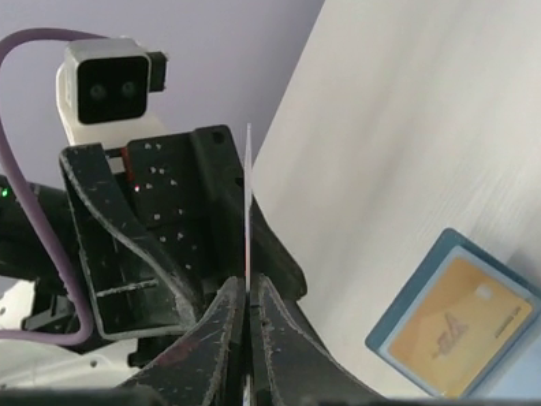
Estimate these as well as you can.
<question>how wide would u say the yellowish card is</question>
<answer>2.1 inches</answer>
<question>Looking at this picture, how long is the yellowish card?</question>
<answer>3.2 inches</answer>
